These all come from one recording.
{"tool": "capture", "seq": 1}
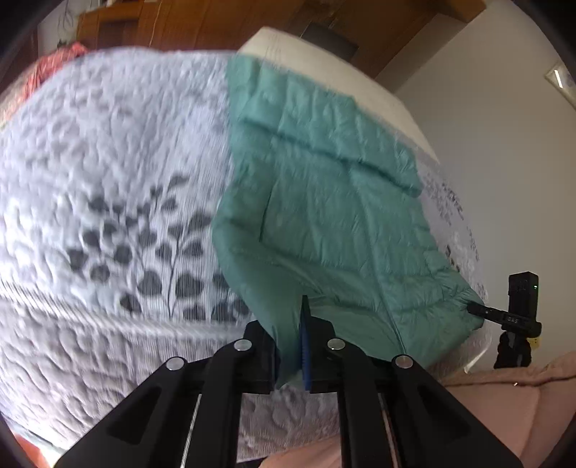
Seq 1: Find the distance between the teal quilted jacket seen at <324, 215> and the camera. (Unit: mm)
267mm
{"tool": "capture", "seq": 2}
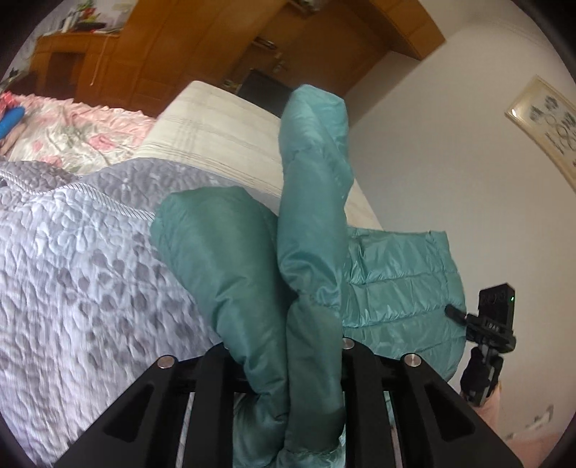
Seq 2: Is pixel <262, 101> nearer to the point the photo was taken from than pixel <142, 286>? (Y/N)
N
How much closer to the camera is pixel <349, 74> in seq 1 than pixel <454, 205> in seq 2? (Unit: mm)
233mm
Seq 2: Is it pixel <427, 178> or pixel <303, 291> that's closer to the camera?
Pixel <303, 291>
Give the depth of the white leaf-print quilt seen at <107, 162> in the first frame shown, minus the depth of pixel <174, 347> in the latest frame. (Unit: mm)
-49mm
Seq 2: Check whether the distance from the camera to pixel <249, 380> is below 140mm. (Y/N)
Y
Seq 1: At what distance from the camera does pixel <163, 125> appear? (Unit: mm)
238mm
